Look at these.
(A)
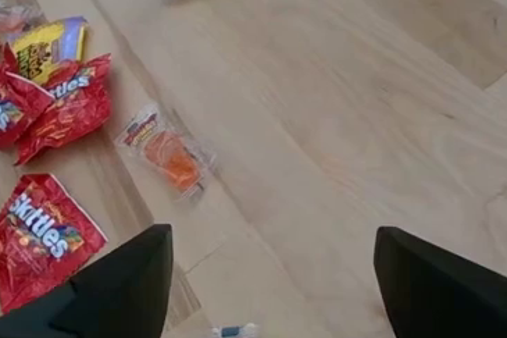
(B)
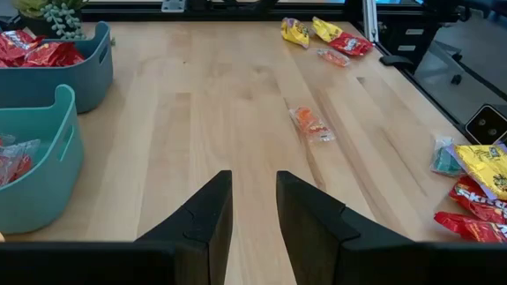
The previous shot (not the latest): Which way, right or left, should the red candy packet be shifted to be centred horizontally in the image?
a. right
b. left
a
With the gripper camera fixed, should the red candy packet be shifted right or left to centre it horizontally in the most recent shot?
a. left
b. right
a
